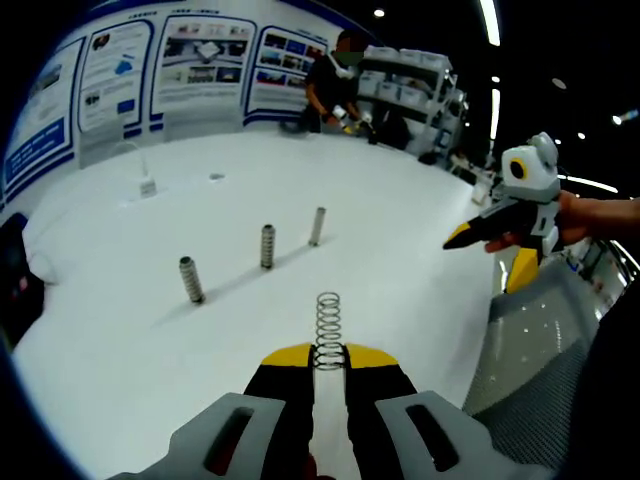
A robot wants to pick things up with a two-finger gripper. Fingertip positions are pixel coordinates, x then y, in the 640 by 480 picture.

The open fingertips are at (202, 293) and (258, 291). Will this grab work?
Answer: No

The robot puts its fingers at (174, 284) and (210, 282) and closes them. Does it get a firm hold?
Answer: Yes

